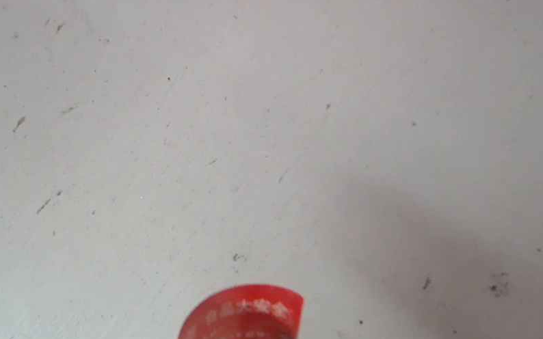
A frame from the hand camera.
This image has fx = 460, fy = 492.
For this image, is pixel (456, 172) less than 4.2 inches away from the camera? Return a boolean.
false

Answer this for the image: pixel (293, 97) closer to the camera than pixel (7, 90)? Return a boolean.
true

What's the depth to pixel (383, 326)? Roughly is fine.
8 inches

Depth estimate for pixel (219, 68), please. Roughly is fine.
10 inches

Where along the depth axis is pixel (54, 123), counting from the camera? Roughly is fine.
10 inches

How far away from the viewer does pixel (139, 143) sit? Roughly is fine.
9 inches

